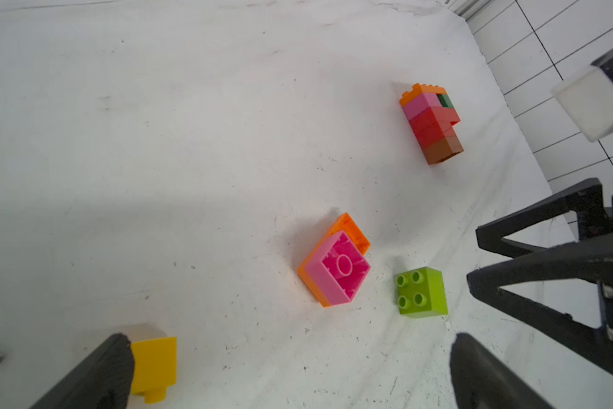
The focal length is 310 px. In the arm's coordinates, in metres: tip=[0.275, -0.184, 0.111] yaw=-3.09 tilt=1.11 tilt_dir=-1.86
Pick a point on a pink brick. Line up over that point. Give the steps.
Pink brick: at (337, 268)
Where the gripper would land: (188, 357)
Error right in the image ≈ 0.080 m
Error up in the image ≈ 0.047 m
Image right, in the arm's axes = (cos(yaw), sin(yaw)) = (cos(-3.09), sin(-3.09)) = (-0.999, -0.052)
Image up, in the arm's axes = (-sin(yaw), cos(yaw)) = (0.052, -0.999)
Move = error right · image right + error up · image up = 0.080 · (-0.999, -0.052) + 0.047 · (0.052, -0.999) = (-0.077, -0.051) m
New position = tip + move = (0.275, -0.184) + (-0.077, -0.051) = (0.198, -0.235) m
Distance to move = √((-0.077)² + (-0.051)²) = 0.092 m
Lined up before moving (within 0.02 m)? 0.092 ≥ 0.02, so no
